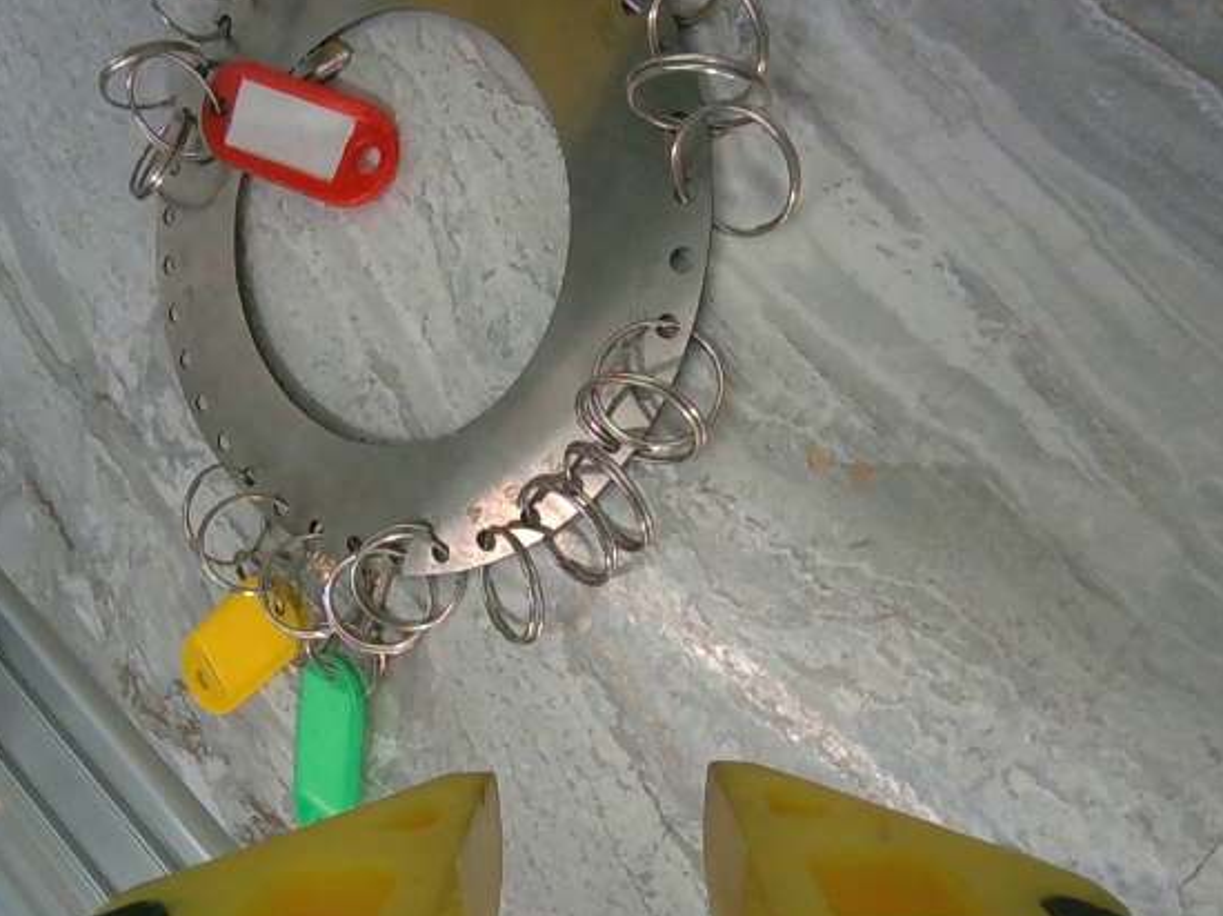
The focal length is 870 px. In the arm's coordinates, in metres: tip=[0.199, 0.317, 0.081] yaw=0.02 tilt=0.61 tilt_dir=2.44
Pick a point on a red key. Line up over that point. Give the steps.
Red key: pixel (303, 136)
Spot straight below the gripper: (777, 662)
Gap right in the picture: about -0.097 m
Gap up in the picture: about 0.104 m
Picture right, in the arm's axes = (cos(yaw), sin(yaw)) = (cos(0.02), sin(0.02)) = (1.000, 0.020)
Picture up, in the arm's axes = (-sin(yaw), cos(yaw)) = (-0.020, 1.000)
Move = gap right * picture right + gap up * picture up = -0.097 * (1.000, 0.020) + 0.104 * (-0.020, 1.000) = (-0.099, 0.102) m
Target = tip + move = (0.199, 0.317) + (-0.099, 0.102) = (0.100, 0.419) m
Length of the move = sqrt((-0.099)^2 + 0.102^2) = 0.142 m
Lined up to begin with (within 0.02 m)? 0.142 >= 0.02, so no
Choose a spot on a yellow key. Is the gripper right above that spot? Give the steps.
Yellow key: pixel (236, 654)
Spot straight below the gripper: (777, 662)
Gap right in the picture: about -0.130 m
Gap up in the picture: about -0.010 m
Picture right, in the arm's axes = (cos(yaw), sin(yaw)) = (cos(0.02), sin(0.02)) = (1.000, 0.020)
Picture up, in the arm's axes = (-sin(yaw), cos(yaw)) = (-0.020, 1.000)
Move = gap right * picture right + gap up * picture up = -0.130 * (1.000, 0.020) + (-0.010) * (-0.020, 1.000) = (-0.130, -0.013) m
Target = tip + move = (0.199, 0.317) + (-0.130, -0.013) = (0.069, 0.304) m
Length of the move = sqrt((-0.130)^2 + (-0.013)^2) = 0.131 m
Lined up (within 0.02 m)? 0.131 >= 0.02, so no
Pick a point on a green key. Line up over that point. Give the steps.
Green key: pixel (330, 748)
Spot straight below the gripper: (777, 662)
Gap right in the picture: about -0.103 m
Gap up in the picture: about -0.029 m
Picture right, in the arm's axes = (cos(yaw), sin(yaw)) = (cos(0.02), sin(0.02)) = (1.000, 0.020)
Picture up, in the arm's axes = (-sin(yaw), cos(yaw)) = (-0.020, 1.000)
Move = gap right * picture right + gap up * picture up = -0.103 * (1.000, 0.020) + (-0.029) * (-0.020, 1.000) = (-0.102, -0.031) m
Target = tip + move = (0.199, 0.317) + (-0.102, -0.031) = (0.097, 0.286) m
Length of the move = sqrt((-0.102)^2 + (-0.031)^2) = 0.107 m
Lined up to begin with (within 0.02 m)? 0.107 >= 0.02, so no
